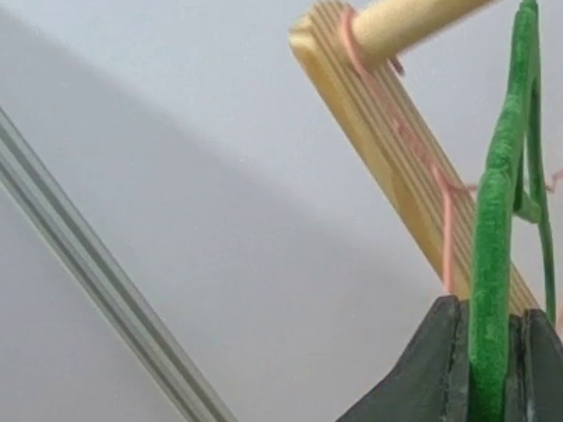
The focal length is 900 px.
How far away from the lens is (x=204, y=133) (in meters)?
0.848

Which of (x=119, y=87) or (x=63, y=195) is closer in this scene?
(x=119, y=87)

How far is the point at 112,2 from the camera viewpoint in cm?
83.6

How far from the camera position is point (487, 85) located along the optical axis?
26.04 inches

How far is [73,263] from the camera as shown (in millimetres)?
1005

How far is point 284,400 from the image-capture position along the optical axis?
0.962 metres

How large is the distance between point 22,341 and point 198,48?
34.8cm

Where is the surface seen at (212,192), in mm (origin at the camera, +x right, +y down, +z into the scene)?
(-58, -17, 877)

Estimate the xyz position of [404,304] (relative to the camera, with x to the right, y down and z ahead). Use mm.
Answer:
(112, 84, 806)

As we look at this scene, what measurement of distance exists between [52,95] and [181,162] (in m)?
0.151

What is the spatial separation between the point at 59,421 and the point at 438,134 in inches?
19.18

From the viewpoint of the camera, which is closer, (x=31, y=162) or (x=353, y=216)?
(x=353, y=216)

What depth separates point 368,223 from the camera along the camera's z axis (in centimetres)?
78.6

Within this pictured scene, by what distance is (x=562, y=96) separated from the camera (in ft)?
2.058

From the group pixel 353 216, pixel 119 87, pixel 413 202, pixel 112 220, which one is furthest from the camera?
pixel 112 220

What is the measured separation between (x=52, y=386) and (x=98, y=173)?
21.4 centimetres

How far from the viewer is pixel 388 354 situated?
0.846 metres
